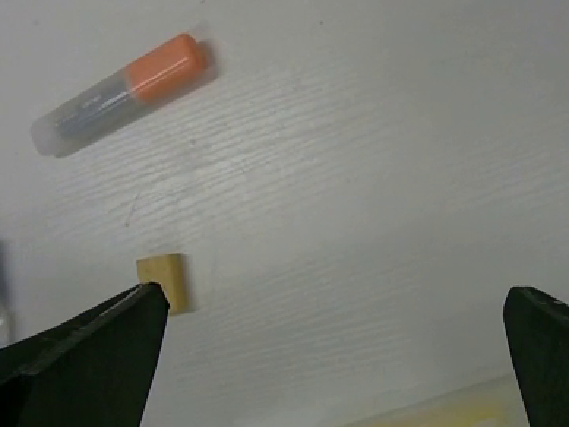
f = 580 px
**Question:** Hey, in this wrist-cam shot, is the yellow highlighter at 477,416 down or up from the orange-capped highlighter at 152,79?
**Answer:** down

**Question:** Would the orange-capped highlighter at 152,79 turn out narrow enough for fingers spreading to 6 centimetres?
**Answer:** yep

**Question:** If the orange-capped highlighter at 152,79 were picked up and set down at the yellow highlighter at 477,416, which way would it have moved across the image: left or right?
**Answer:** right

